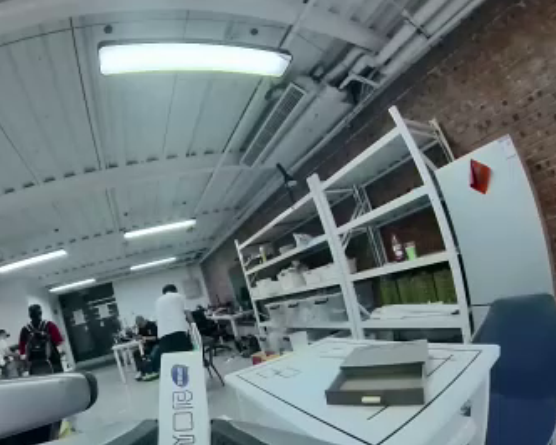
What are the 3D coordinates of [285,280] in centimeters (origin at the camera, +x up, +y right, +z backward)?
(-70.3, 11.1, -318.8)

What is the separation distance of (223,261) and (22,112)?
4.695 m

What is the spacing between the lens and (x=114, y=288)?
457.0 cm

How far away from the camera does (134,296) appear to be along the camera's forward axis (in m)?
4.724

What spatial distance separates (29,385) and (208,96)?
2.646m

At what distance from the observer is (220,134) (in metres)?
2.966

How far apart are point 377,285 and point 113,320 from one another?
202.29 inches

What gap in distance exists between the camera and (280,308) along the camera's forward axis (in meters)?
3.168

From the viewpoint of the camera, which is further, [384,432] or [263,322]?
[263,322]

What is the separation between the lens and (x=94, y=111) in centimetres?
180.2

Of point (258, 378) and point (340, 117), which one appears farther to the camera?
point (340, 117)

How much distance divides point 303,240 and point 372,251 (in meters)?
0.757

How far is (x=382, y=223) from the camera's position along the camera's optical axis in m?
2.696

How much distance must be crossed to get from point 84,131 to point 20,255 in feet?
10.779

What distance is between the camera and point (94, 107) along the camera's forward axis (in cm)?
177.6

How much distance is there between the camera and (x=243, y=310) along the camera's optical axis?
4.988m

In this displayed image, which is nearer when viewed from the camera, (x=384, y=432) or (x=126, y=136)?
(x=384, y=432)

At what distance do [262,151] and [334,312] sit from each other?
1938mm

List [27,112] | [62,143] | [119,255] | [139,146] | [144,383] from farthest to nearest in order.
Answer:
[119,255], [144,383], [139,146], [62,143], [27,112]

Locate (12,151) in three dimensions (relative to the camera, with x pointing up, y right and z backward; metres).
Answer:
(0.859, -2.254, -1.537)

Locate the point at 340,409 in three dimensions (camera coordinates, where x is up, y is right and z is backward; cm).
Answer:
(-43.4, 18.6, -53.8)

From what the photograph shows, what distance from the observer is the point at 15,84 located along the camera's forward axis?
3.775 feet

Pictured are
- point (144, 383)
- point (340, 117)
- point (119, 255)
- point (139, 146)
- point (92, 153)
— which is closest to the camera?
point (92, 153)
